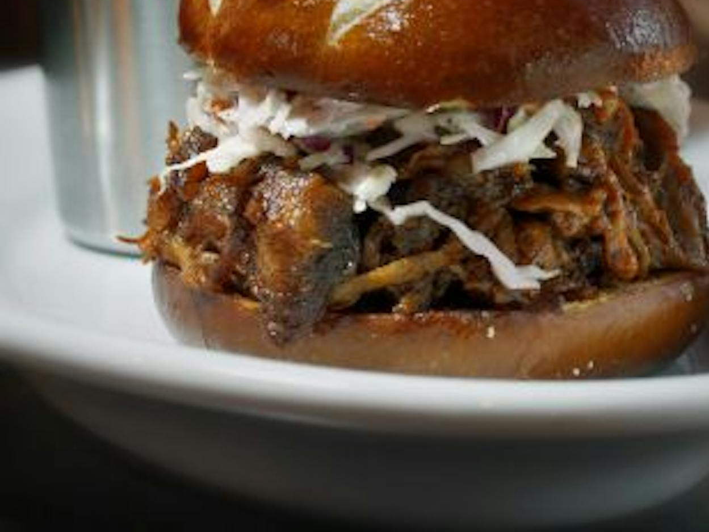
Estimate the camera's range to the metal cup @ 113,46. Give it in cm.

67.5

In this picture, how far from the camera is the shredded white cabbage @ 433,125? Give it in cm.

53.8

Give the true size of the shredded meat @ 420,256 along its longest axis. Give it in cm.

11.2

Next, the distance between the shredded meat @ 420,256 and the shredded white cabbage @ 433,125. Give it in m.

0.026

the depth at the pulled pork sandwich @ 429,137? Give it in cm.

53.8

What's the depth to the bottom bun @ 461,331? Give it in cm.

52.6

